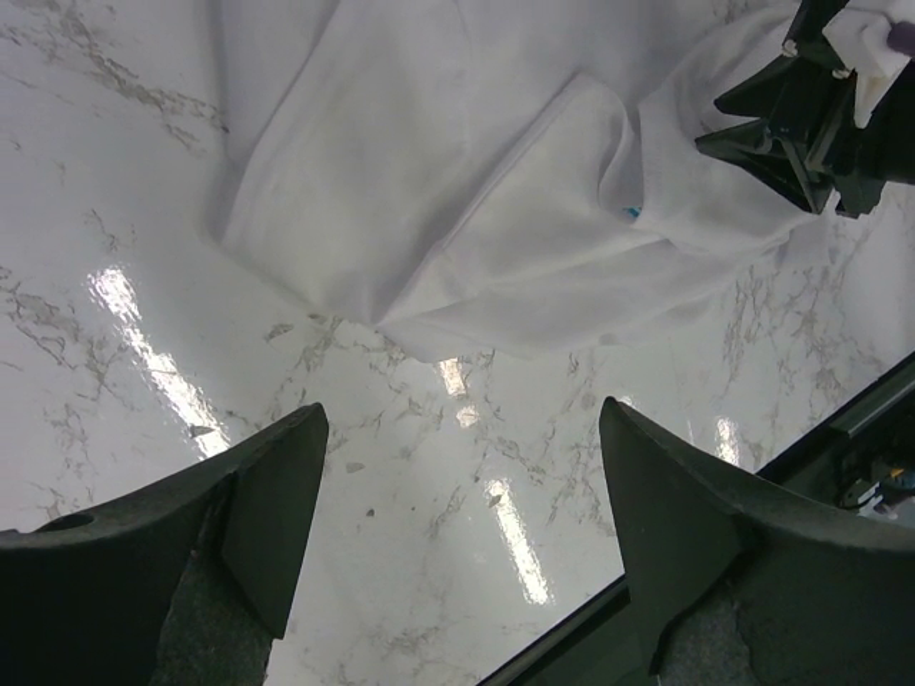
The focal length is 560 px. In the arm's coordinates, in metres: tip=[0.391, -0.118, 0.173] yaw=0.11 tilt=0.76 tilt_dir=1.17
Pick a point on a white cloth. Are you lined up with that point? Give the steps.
White cloth: at (452, 163)
Going straight down, the gripper lands at: (333, 315)
Error right in the picture ≈ 0.068 m
Error up in the picture ≈ 0.077 m
Picture right, in the arm's axes = (cos(yaw), sin(yaw)) = (cos(0.11), sin(0.11)) = (0.994, 0.110)
Picture up, in the arm's axes = (-sin(yaw), cos(yaw)) = (-0.110, 0.994)
Move = error right * picture right + error up * picture up = 0.068 * (0.994, 0.110) + 0.077 * (-0.110, 0.994) = (0.059, 0.084) m
Goal = tip + move = (0.391, -0.118) + (0.059, 0.084) = (0.450, -0.034) m
Distance to move = sqrt(0.059^2 + 0.084^2) = 0.103 m
Lined up (within 0.02 m)? 0.103 >= 0.02, so no
